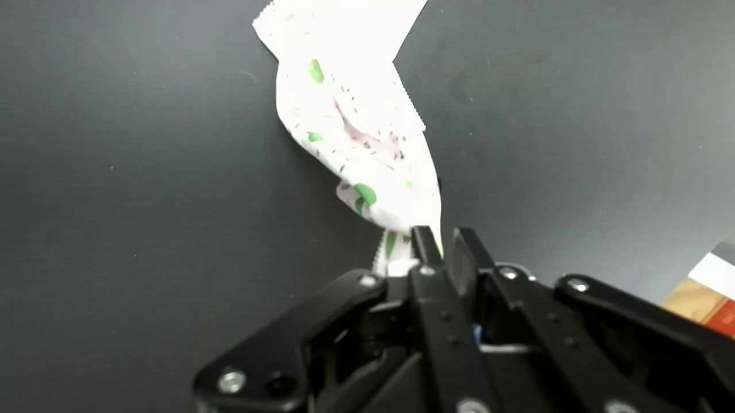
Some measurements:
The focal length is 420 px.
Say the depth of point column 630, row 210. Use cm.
42.7
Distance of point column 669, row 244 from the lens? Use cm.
45.0
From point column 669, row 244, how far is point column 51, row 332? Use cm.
59.2
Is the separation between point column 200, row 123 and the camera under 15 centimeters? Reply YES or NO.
NO
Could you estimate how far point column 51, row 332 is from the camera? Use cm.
34.4
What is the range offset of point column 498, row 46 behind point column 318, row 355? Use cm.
25.5
